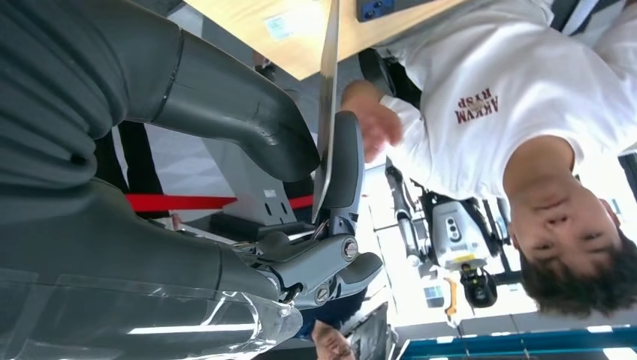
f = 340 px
The point at (556,115) and the point at (497,126): distance, in millimetres?
=> 96 millimeters.
what is distance of the point at (501,130) to the camera
(Unit: millimetres)
=> 639 millimeters.
How far does the point at (599,117) lie from the point of view of this shot, in millimetres?
=> 584 millimeters.
Does the gap between the lens and the point at (556,115) exceed 400 millimeters? Return a boolean.
=> True
Please report the distance between the lens and the point at (602,92). (Unit: millimetres)
=> 582 millimeters.
